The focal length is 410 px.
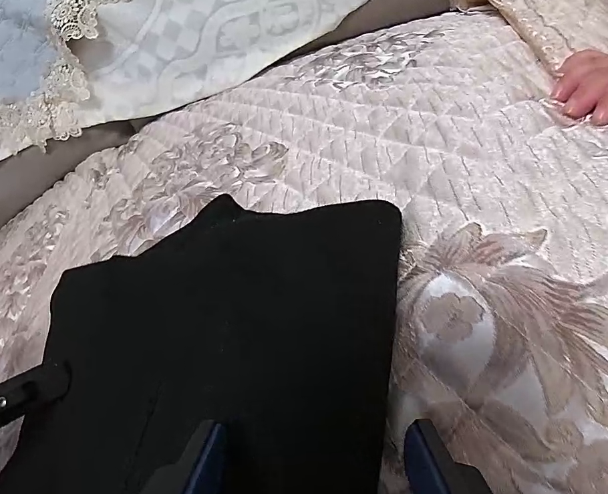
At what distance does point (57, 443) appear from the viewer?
0.155m

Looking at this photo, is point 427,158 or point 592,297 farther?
point 427,158

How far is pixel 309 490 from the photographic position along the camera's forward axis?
10.7 cm

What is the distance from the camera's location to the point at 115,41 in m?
0.480

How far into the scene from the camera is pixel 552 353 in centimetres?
11.0

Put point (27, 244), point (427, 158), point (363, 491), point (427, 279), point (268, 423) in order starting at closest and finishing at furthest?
1. point (363, 491)
2. point (268, 423)
3. point (427, 279)
4. point (427, 158)
5. point (27, 244)

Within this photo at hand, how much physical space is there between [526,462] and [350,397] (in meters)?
0.059

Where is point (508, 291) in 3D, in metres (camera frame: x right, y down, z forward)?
(0.072, 0.013, 0.133)

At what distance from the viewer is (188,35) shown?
456 mm

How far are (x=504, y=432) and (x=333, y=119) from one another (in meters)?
0.238

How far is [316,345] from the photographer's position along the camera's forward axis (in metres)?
0.142

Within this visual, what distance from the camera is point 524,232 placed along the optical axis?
0.148 metres

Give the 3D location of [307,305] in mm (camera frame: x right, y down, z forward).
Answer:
(1, 22, 156)

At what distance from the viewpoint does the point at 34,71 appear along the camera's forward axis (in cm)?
52.4

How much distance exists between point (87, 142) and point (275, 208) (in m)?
0.524

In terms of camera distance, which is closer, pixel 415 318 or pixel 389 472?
pixel 389 472

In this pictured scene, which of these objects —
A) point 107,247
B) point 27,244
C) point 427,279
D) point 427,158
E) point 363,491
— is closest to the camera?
point 363,491

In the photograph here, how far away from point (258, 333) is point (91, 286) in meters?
0.128

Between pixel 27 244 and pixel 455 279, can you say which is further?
pixel 27 244

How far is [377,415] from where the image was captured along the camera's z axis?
11.8 centimetres

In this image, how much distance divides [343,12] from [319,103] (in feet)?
0.582

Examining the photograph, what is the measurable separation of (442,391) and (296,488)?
5.5cm

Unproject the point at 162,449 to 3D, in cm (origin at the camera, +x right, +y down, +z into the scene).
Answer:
(-5.3, 7.3, 13.3)
